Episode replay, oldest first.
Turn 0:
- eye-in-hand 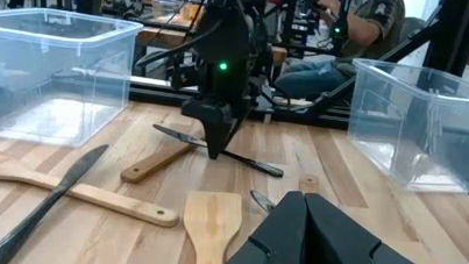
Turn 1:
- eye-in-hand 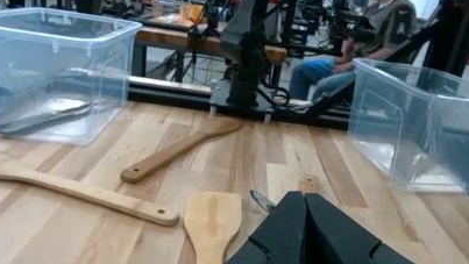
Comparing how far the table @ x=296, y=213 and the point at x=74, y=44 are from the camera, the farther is the point at x=74, y=44.
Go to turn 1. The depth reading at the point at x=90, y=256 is 31 cm.
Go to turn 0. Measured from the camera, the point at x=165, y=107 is 69 cm away.
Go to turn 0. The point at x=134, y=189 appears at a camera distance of 42 cm.
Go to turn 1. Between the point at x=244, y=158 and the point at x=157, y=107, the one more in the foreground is the point at x=244, y=158.
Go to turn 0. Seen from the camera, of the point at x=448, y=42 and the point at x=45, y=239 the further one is the point at x=448, y=42.
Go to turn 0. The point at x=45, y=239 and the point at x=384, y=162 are 46 cm apart.
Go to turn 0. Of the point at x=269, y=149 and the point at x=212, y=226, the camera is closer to the point at x=212, y=226.
